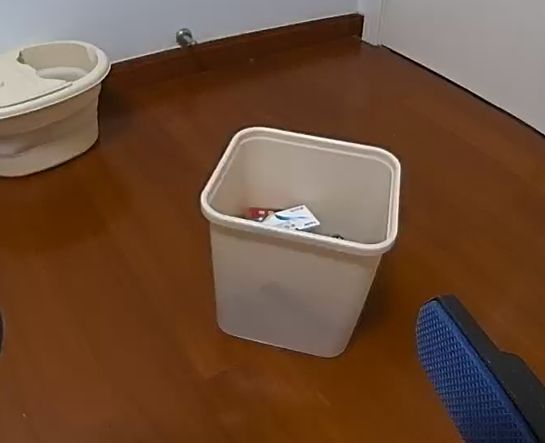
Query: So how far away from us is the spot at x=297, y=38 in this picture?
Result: 1581 millimeters
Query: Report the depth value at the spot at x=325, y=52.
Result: 1575 millimeters
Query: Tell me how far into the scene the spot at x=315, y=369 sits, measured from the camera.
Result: 713 millimeters
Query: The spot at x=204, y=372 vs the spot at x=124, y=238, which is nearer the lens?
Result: the spot at x=204, y=372
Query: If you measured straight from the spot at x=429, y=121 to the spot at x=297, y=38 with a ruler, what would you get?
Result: 574 millimeters
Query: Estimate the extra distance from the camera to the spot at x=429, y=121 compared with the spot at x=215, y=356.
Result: 556 millimeters
